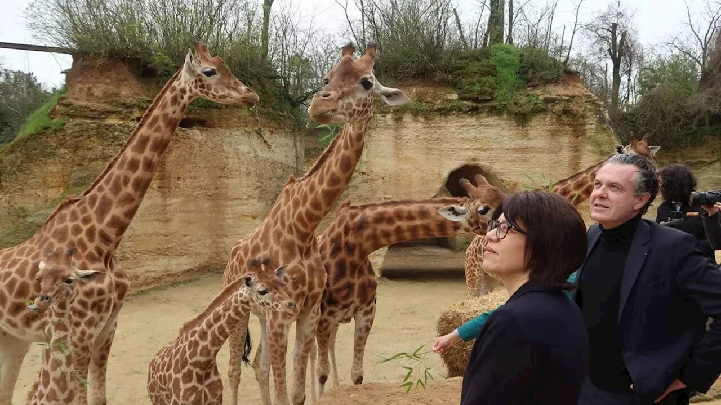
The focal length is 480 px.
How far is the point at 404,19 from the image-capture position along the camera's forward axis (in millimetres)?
11305

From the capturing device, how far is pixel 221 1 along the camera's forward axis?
11.1 metres

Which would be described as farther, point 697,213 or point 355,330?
point 355,330

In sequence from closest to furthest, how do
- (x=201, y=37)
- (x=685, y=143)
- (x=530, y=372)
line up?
(x=530, y=372) < (x=201, y=37) < (x=685, y=143)

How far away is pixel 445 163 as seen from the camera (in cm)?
1019

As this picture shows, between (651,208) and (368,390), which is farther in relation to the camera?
(651,208)

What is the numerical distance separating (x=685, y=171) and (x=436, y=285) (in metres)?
7.15

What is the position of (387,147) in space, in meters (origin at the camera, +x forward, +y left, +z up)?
(10.18, -0.57, 1.18)

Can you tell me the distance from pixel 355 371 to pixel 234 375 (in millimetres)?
1123

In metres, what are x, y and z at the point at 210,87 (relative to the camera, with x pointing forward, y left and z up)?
(3.55, 1.12, 0.86)

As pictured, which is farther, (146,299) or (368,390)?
(146,299)

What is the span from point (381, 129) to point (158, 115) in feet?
22.6

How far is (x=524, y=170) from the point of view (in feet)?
33.4

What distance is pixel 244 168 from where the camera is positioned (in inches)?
404

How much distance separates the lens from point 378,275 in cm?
1024

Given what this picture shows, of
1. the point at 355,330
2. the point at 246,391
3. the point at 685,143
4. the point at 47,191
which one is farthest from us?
the point at 685,143

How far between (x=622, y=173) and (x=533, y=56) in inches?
367

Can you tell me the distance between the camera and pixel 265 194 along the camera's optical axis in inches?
415

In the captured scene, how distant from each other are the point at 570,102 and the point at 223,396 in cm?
880

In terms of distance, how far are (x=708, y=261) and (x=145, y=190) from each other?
3.59m

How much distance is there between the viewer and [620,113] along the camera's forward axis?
1497cm

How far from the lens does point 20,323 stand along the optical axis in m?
3.40

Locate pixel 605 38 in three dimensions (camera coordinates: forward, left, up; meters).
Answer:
(20.88, -10.73, 7.21)
